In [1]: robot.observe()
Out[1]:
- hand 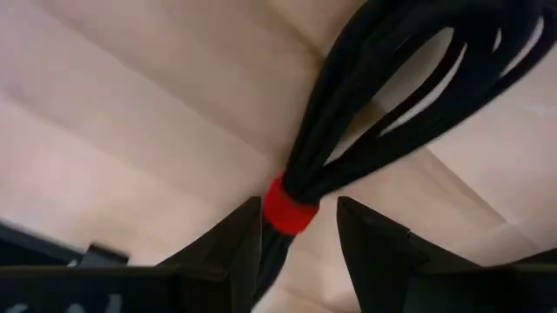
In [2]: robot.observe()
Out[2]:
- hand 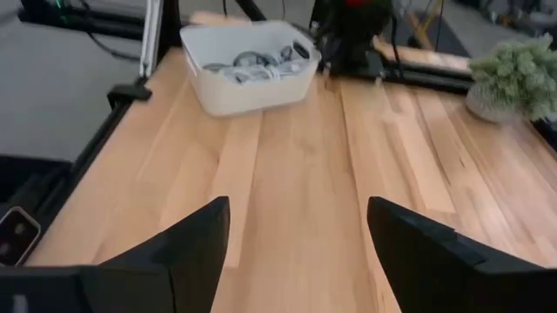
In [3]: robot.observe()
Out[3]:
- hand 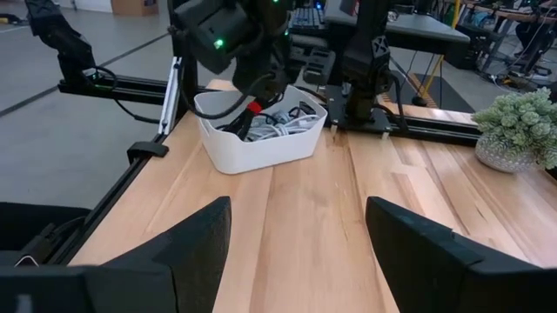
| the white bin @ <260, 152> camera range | 43.4 cm |
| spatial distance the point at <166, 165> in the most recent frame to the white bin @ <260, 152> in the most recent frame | 15.0 cm |
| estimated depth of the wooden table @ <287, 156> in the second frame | 39.8 cm |
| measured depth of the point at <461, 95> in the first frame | 8.1 cm |
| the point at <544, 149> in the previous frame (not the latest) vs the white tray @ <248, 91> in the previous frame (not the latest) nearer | the white tray @ <248, 91> in the previous frame (not the latest) |
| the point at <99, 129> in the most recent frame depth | 199.6 cm |
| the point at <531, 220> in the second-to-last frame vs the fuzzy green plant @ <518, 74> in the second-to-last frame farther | the fuzzy green plant @ <518, 74> in the second-to-last frame |
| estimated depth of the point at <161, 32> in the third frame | 405.2 cm |
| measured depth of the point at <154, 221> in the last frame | 35.1 cm |
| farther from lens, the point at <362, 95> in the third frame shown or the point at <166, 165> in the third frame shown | the point at <362, 95> in the third frame shown |
